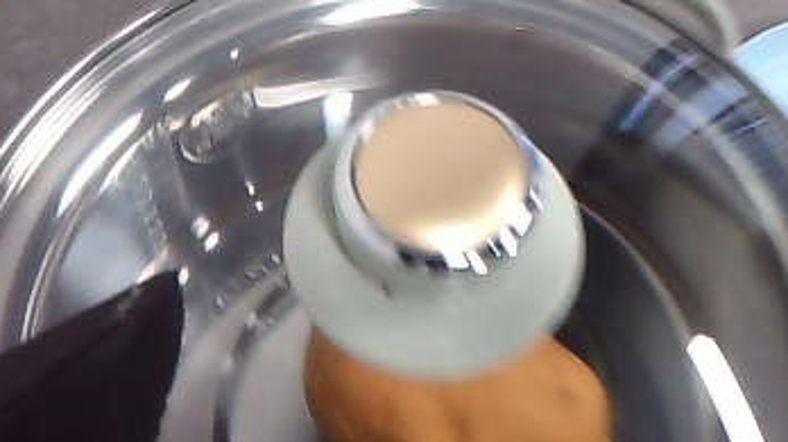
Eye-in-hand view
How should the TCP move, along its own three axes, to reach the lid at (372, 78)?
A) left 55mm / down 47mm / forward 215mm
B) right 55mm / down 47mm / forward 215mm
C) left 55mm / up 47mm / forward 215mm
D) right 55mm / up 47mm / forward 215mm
A

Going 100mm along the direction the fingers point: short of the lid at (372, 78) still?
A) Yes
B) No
A

